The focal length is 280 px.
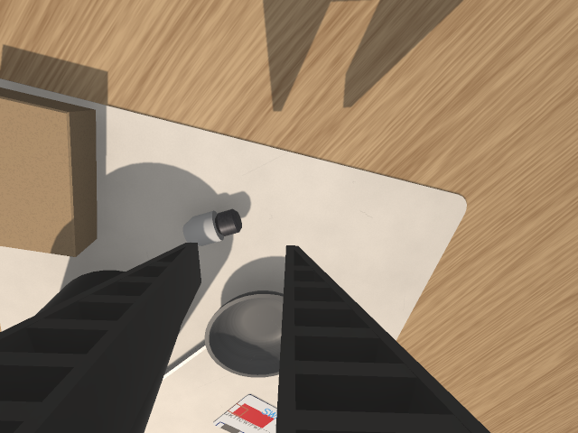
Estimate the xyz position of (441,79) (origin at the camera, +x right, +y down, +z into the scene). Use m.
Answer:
(0.090, -0.081, 0.164)

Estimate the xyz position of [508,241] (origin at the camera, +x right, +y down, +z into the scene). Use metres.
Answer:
(0.169, 0.019, 0.215)

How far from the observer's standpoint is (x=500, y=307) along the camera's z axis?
24.3 centimetres

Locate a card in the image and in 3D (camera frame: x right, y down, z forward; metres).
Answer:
[248,417], at (-0.039, 0.194, 0.269)

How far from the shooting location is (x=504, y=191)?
19.8cm

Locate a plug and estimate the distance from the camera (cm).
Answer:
[212,226], 16.7 cm

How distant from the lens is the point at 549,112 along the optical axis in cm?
17.8

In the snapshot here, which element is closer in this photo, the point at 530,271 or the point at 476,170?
the point at 476,170

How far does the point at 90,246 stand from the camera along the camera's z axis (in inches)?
7.29

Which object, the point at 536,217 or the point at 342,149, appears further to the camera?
the point at 536,217

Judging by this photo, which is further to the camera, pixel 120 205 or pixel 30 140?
pixel 120 205

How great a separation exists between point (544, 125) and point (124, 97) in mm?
258

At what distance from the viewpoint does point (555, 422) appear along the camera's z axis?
32.6cm

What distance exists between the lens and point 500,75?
0.17m

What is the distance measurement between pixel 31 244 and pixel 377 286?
0.23m

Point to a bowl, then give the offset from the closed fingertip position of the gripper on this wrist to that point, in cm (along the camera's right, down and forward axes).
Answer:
[247,334], offset (-1.5, 7.6, 11.5)

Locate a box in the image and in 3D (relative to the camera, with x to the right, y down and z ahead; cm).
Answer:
(47, 174), at (-12.2, -2.1, 14.1)

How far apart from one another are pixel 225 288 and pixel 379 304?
0.12 meters

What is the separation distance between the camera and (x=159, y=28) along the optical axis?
14.2 cm

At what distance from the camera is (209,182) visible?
0.17 metres

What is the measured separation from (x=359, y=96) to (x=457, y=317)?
20.6 cm
